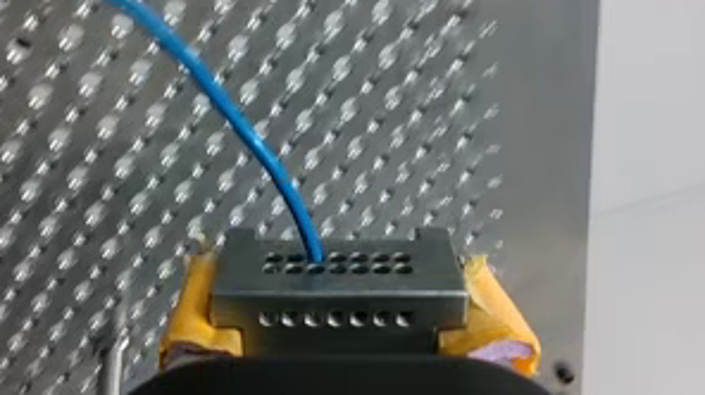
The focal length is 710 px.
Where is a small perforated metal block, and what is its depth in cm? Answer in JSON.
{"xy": [367, 303], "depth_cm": 11.4}
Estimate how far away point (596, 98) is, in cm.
34.3
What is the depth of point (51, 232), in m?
0.32
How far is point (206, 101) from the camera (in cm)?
30.1
